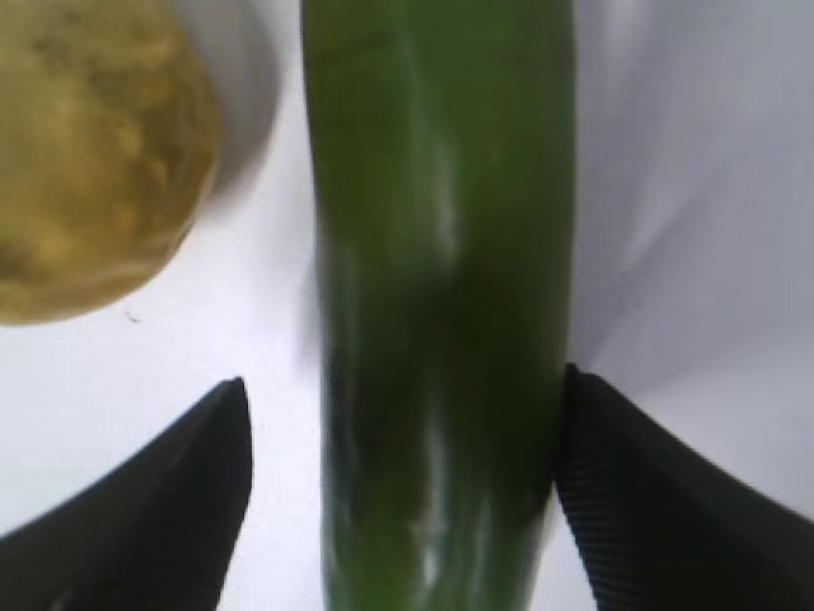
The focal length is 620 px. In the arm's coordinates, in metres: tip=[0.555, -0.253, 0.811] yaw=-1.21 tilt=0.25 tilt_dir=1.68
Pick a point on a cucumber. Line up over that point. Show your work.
Cucumber: pixel (439, 255)
Where the gripper would land: (403, 413)
Offset right in the image ~ 0.009 m
Offset up in the image ~ 0.039 m
Image right, in the arm's axes = (cos(yaw), sin(yaw)) = (cos(-1.21), sin(-1.21)) = (0.353, -0.936)
Image up, in the arm's axes = (-sin(yaw), cos(yaw)) = (0.936, 0.353)
Move = offset right * image right + offset up * image up = 0.009 * (0.353, -0.936) + 0.039 * (0.936, 0.353) = (0.040, 0.005) m
Goal = tip + move = (0.555, -0.253) + (0.040, 0.005) = (0.595, -0.248) m
Distance to move = sqrt(0.040**2 + 0.005**2) = 0.040 m
Lined up to begin with (within 0.02 m)? 0.040 >= 0.02, so no
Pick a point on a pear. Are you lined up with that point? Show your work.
Pear: pixel (89, 153)
Where the gripper would land: (403, 413)
Offset right in the image ~ -0.041 m
Offset up in the image ~ 0.052 m
Image right, in the arm's axes = (cos(yaw), sin(yaw)) = (cos(-1.21), sin(-1.21)) = (0.353, -0.936)
Image up, in the arm's axes = (-sin(yaw), cos(yaw)) = (0.936, 0.353)
Move = offset right * image right + offset up * image up = -0.041 * (0.353, -0.936) + 0.052 * (0.936, 0.353) = (0.034, 0.057) m
Goal = tip + move = (0.555, -0.253) + (0.034, 0.057) = (0.589, -0.196) m
Distance to move = sqrt(0.034**2 + 0.057**2) = 0.066 m
Lined up (within 0.02 m)? 0.066 >= 0.02, so no
